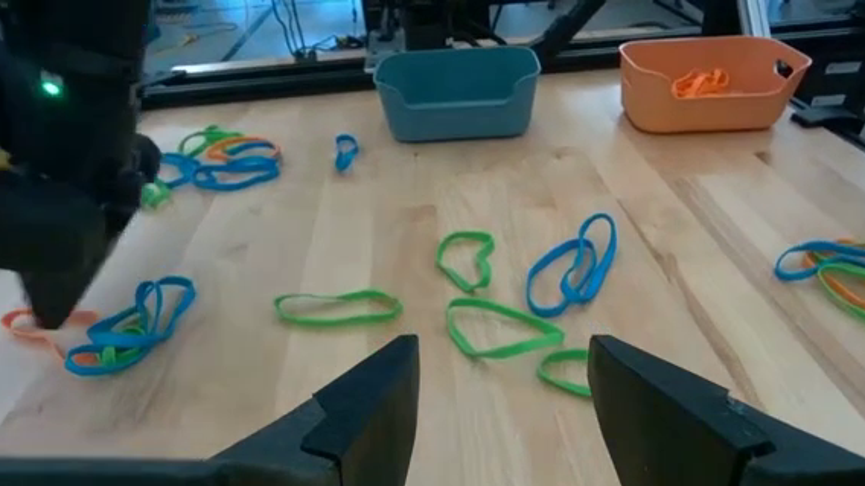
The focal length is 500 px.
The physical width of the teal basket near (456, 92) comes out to 6in.
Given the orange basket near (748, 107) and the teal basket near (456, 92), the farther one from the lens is the teal basket.
